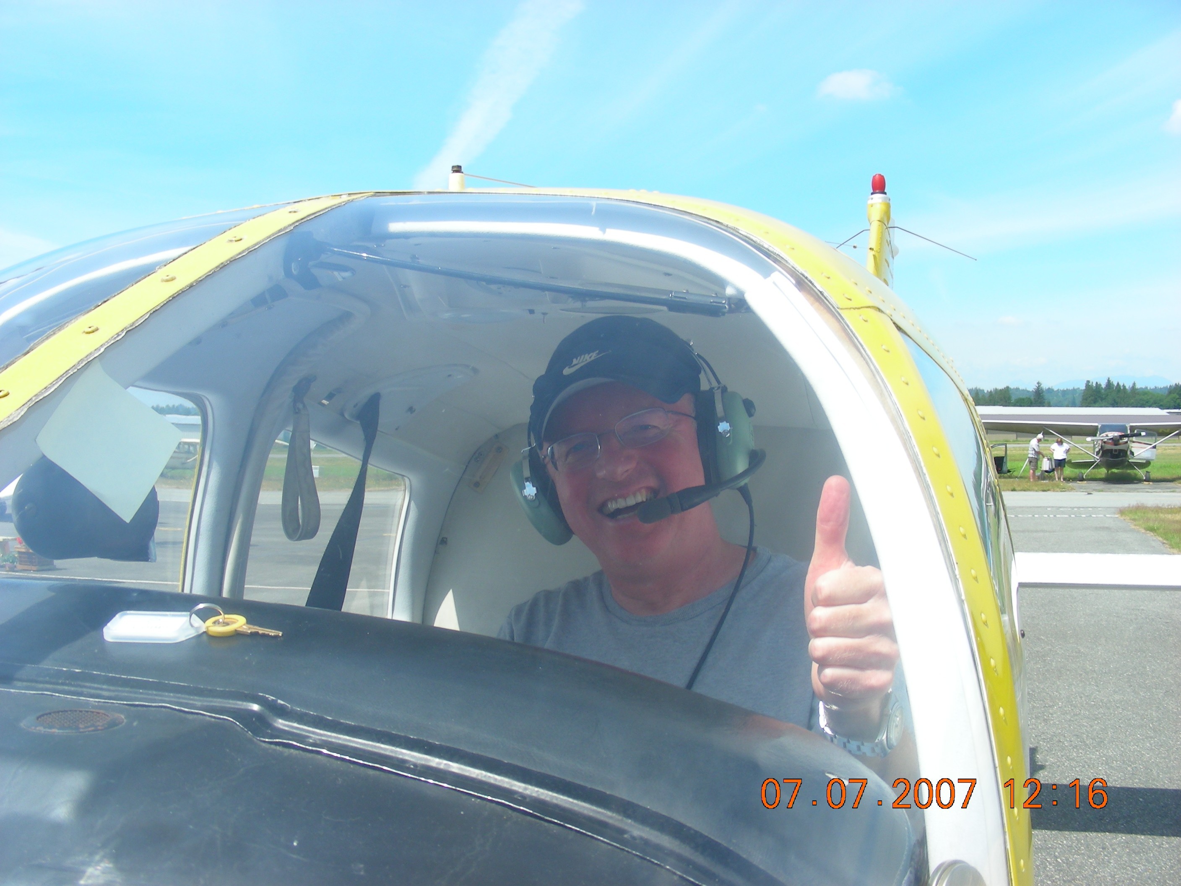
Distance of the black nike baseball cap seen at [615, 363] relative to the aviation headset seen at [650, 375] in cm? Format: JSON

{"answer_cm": 3.5}

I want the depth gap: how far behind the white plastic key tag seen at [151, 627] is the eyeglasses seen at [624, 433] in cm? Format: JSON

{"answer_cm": 35.5}

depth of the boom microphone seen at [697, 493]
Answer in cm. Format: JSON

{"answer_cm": 93.3}

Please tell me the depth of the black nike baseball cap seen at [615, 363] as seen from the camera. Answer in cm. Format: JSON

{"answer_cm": 93.2}

